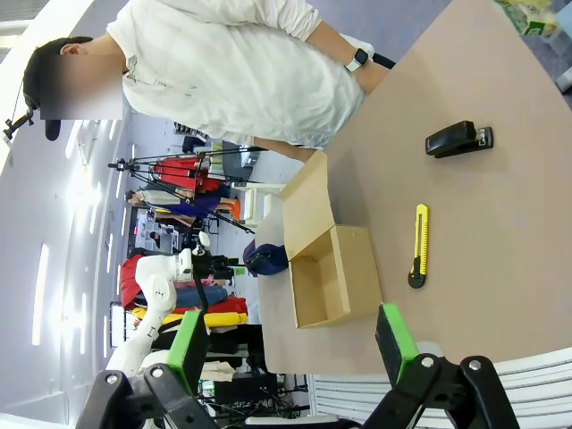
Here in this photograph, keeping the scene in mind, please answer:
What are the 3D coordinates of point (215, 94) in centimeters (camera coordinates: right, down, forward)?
(-17.0, -30.7, 73.5)

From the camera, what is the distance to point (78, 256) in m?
4.373

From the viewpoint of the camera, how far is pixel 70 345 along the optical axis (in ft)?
12.105

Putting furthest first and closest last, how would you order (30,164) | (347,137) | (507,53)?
(30,164) > (347,137) > (507,53)

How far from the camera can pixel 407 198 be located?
58.0 centimetres

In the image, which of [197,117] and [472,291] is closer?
[472,291]

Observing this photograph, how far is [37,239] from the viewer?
276.3 centimetres

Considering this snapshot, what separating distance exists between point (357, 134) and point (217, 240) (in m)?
5.083

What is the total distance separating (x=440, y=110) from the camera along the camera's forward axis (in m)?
0.505

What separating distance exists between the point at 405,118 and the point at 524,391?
0.572m

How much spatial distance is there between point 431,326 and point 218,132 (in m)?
0.724

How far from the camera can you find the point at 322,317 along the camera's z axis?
2.661ft

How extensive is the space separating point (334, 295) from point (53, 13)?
12.472 feet

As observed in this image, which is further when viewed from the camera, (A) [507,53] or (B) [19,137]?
(B) [19,137]

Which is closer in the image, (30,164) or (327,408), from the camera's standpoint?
(327,408)

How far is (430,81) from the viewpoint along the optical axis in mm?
523

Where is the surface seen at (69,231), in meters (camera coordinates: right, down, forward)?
(-3.105, 0.157, 3.928)

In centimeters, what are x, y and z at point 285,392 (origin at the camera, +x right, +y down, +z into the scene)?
(-0.4, 165.1, 282.2)

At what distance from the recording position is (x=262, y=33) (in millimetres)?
668

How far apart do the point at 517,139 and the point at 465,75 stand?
15.6 centimetres

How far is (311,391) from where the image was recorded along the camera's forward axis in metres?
1.104

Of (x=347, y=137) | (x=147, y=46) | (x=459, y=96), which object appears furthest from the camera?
(x=347, y=137)

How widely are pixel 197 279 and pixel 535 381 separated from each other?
926mm
